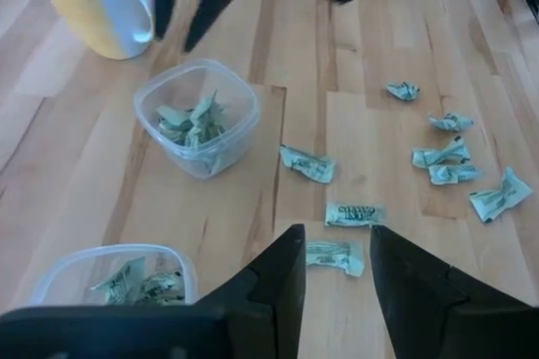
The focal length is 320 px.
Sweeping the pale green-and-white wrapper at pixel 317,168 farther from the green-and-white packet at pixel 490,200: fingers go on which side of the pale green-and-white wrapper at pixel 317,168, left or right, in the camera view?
Right.
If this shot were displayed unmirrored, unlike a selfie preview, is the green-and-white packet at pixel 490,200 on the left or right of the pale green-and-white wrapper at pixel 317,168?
Right.
